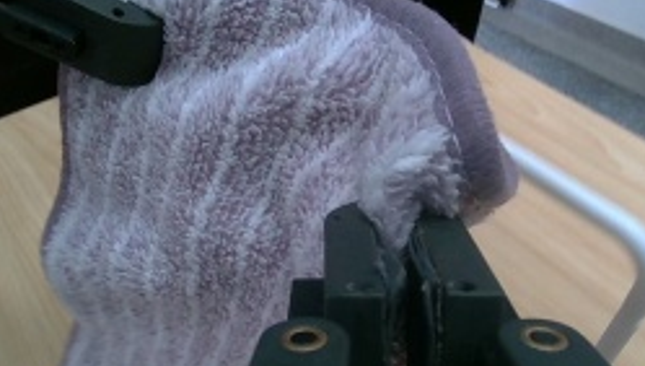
**Question:** At what distance from the camera does the spot at (53, 27) appear?
Options: 0.068m | 0.031m | 0.317m | 0.146m
**Answer:** 0.146m

**Question:** Could you estimate how far the towel at (231, 164) is from the camera?
Options: 0.237m | 0.399m | 0.140m | 0.083m
**Answer:** 0.140m

**Question:** In this image, is the spot at (213, 206) over 0.3m away from the camera?
Options: Yes | No
**Answer:** No

